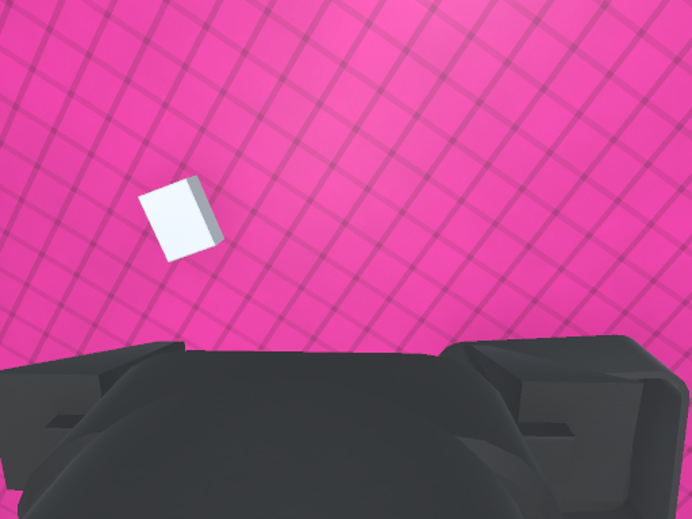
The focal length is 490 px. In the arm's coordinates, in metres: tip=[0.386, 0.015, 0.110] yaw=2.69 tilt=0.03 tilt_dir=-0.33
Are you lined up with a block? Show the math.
Block: at (181, 218)
Spot straight below the gripper: (340, 270)
Gap right in the image ≈ -0.070 m
Gap up in the image ≈ 0.027 m
Image right, in the arm's axes = (cos(yaw), sin(yaw)) = (cos(2.69), sin(2.69)) = (-0.900, 0.436)
Image up, in the arm's axes = (-sin(yaw), cos(yaw)) = (-0.436, -0.900)
Move = gap right × image right + gap up × image up = -0.070 × (-0.900, 0.436) + 0.027 × (-0.436, -0.900) = (0.051, -0.055) m
Target = tip + move = (0.386, 0.015) + (0.051, -0.055) = (0.437, -0.040) m
Length of the move = √(0.051² + (-0.055)²) = 0.075 m
Lined up (within 0.02 m)? 0.075 ≥ 0.02, so no
